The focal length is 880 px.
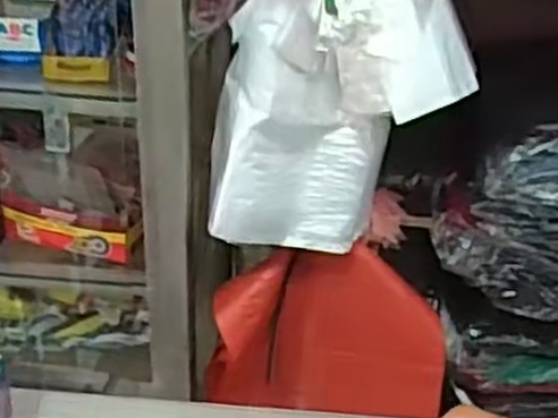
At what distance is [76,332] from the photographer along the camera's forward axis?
3.955 ft

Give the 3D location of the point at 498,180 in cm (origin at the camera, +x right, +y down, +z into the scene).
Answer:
(23.5, -3.0, 93.7)

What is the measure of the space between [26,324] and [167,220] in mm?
395

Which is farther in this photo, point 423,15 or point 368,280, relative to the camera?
point 368,280

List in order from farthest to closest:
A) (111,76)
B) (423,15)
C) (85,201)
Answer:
(85,201) → (111,76) → (423,15)

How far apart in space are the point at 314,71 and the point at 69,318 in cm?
54.6

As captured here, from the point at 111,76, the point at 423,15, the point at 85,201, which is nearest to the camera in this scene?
the point at 423,15

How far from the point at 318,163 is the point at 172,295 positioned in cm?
21.8

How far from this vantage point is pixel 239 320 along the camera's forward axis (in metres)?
1.01

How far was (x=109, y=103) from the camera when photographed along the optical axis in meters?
0.89

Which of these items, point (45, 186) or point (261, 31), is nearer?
point (261, 31)

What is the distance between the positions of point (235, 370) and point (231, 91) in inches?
13.87

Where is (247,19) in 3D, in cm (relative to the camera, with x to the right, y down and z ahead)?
(-2.9, -18.1, 87.0)

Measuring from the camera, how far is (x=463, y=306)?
121.4 cm

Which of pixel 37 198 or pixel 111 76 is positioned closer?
pixel 111 76

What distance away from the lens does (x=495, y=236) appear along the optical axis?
965 millimetres

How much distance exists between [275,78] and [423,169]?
10.68 inches

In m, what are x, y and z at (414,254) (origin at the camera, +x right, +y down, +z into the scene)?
(0.191, 0.064, 1.236)

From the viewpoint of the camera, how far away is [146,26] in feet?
2.71

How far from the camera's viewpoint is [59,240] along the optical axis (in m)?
1.04

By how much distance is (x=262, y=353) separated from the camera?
1.08 meters

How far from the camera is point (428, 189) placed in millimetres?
1040
